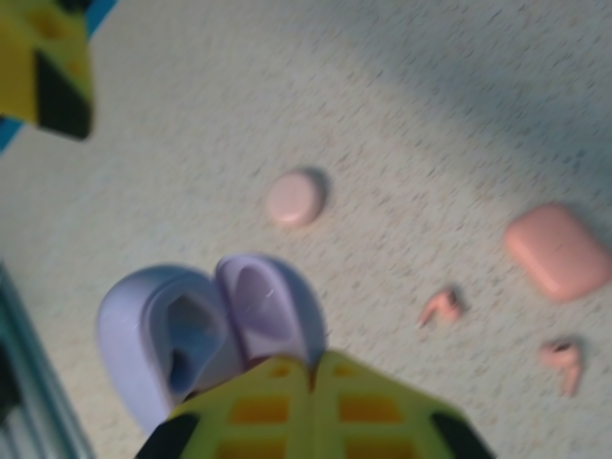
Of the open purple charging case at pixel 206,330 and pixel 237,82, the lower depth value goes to the open purple charging case at pixel 206,330.
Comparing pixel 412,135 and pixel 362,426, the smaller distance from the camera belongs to pixel 362,426.
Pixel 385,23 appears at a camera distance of 345 mm.
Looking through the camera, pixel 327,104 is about 346 mm away.
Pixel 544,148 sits 264 mm from the camera.
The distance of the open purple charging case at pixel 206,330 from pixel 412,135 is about 269 mm.
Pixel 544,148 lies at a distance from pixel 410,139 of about 96 mm.
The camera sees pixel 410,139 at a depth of 305 mm.
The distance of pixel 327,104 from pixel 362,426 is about 323 mm.
